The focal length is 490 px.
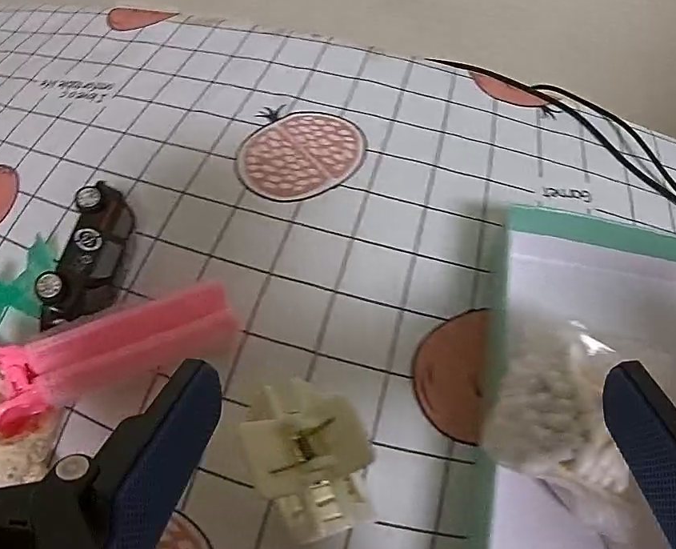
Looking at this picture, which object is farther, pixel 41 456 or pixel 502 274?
pixel 502 274

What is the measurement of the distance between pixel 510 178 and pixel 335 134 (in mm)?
98

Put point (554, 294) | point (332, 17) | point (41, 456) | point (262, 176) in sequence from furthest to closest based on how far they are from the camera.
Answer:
point (332, 17), point (262, 176), point (554, 294), point (41, 456)

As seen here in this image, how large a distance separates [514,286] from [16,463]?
0.683ft

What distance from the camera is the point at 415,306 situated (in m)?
0.205

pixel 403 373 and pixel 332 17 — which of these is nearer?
pixel 403 373

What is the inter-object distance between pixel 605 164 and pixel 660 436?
229mm

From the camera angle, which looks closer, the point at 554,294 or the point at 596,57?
the point at 554,294

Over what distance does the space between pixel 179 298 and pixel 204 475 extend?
65 millimetres

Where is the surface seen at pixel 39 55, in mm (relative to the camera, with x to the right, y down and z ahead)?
(-239, -159, 303)

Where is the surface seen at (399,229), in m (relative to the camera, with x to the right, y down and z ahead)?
(0.029, -0.021, 0.227)

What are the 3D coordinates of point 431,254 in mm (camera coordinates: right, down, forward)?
(42, -9, 220)

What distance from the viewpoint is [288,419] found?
0.136m

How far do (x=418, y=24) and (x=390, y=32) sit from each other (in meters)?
0.026

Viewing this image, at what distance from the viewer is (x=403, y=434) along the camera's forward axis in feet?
0.576

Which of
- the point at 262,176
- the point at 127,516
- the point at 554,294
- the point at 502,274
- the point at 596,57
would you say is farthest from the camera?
the point at 596,57

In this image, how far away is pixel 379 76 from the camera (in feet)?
0.948

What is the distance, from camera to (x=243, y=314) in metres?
0.200

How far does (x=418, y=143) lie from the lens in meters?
0.259

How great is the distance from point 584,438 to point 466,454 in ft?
0.184

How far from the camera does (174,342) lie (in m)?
0.170

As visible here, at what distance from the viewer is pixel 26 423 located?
0.142 metres

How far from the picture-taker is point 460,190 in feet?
0.793
